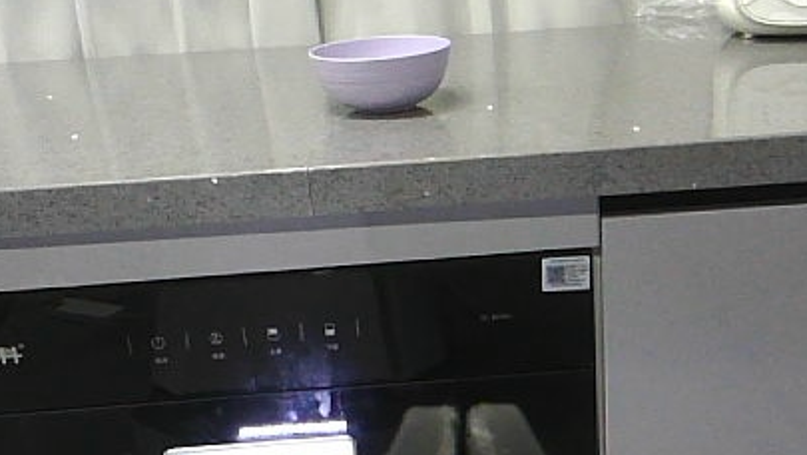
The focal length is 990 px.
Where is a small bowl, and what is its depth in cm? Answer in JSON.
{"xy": [379, 74], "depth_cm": 86.8}
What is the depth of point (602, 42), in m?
1.222
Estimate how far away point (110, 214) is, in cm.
76.4
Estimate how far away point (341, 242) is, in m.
0.795
